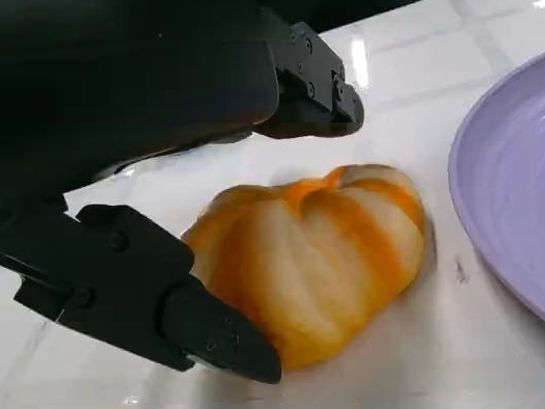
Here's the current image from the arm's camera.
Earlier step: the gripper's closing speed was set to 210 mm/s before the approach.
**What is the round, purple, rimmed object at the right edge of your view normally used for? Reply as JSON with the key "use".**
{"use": "holding or serving food"}

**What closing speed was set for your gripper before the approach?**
The closing speed was set to 210 mm/s.

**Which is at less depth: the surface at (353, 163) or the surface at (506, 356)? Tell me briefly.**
Looks like the surface at (506, 356).

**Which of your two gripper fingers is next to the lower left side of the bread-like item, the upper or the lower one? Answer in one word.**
Lower

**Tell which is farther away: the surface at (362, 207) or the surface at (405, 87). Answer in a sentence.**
The surface at (405, 87) is farther.

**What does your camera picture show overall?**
Two black gripper fingers are positioned around an orange and cream, bread-like item on a shiny white surface, with part of a purple dish at the right edge.

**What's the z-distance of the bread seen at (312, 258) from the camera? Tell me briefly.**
About 13.3 cm.

